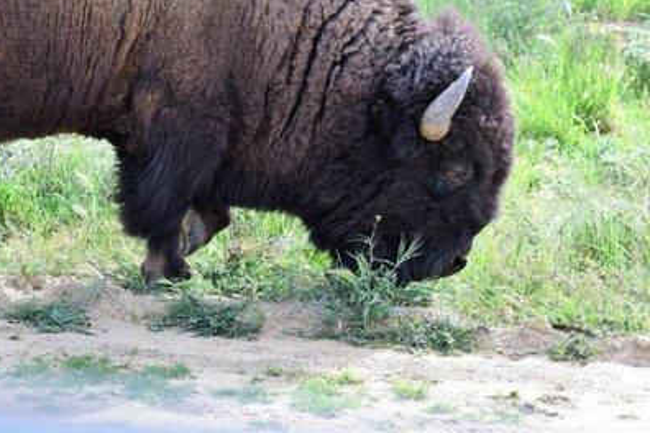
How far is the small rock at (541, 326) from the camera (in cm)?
1335.2
